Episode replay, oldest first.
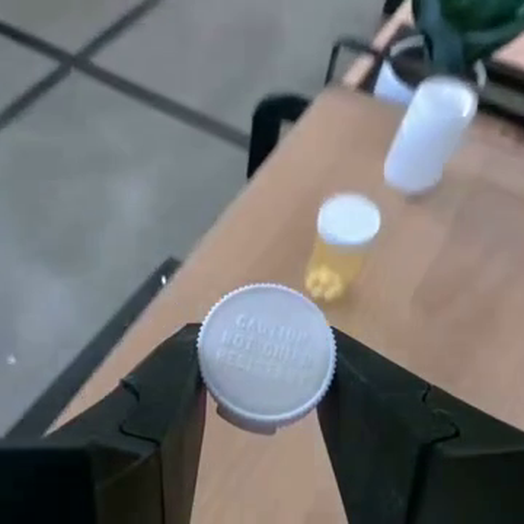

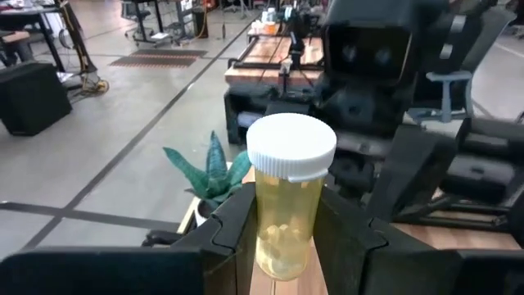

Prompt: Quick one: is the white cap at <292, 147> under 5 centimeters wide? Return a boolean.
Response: true

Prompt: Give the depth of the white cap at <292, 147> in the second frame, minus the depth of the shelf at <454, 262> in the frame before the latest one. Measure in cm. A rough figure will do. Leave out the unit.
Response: -18

